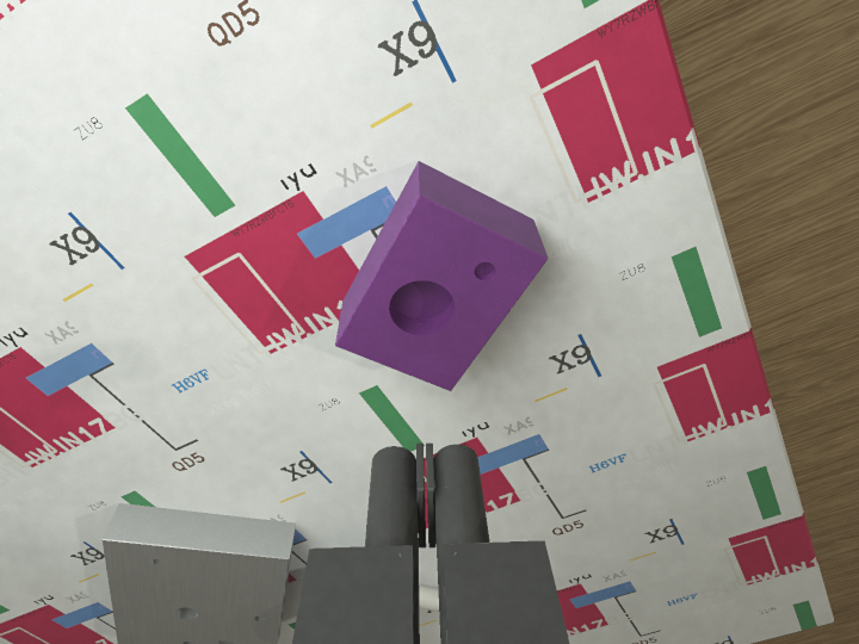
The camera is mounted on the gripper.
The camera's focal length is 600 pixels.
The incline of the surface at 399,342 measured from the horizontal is 0 deg.
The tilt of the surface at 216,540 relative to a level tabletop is 90 deg.
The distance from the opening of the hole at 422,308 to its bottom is 1.2 cm.
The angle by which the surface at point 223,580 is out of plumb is 90 deg.
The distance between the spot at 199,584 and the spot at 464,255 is 27.3 cm.
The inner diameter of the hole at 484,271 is 0.8 cm.
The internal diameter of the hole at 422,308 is 2.6 cm.
